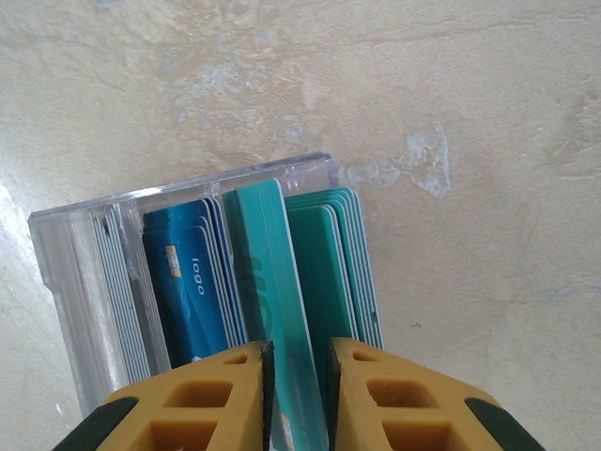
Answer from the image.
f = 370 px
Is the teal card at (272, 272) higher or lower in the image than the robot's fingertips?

higher

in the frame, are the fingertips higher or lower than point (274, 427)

higher

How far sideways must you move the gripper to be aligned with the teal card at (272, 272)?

left: 0.7 cm

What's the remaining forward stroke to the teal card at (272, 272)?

1.0 cm

